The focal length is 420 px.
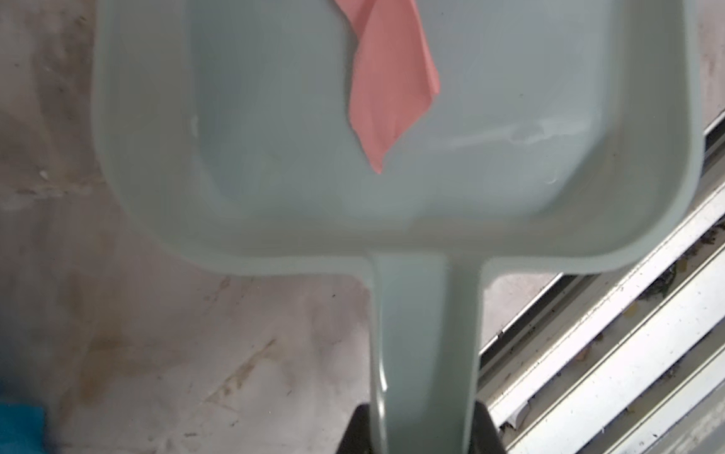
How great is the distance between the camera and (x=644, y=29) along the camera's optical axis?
9.4cm

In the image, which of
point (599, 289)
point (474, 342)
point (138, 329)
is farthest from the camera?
point (138, 329)

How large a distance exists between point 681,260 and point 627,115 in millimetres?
84

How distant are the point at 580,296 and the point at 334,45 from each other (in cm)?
12.5

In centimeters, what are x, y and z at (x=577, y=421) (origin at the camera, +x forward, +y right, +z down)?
(16.6, 8.6, 7.2)

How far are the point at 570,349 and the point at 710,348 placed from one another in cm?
5.6

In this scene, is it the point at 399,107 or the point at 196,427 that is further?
the point at 196,427

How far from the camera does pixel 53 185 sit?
6.51 inches

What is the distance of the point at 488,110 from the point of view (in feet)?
0.33

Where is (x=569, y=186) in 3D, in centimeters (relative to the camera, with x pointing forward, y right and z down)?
(10.1, 5.3, -0.9)

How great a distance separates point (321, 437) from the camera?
17.7 cm

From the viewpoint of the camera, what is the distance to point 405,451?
3.16 inches

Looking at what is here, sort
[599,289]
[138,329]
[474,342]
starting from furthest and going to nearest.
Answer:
1. [138,329]
2. [599,289]
3. [474,342]

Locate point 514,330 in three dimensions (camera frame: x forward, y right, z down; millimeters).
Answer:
(162, 60, 37)

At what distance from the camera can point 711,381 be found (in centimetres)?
15.6

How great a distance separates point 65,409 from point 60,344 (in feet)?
0.08

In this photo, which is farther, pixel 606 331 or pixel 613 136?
pixel 606 331

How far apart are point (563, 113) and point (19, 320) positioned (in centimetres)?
20.2

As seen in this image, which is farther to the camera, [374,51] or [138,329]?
[138,329]

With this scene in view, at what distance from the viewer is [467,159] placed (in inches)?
4.00

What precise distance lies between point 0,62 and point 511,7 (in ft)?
0.56

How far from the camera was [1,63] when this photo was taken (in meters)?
0.16

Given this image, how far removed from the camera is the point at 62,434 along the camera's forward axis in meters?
0.19
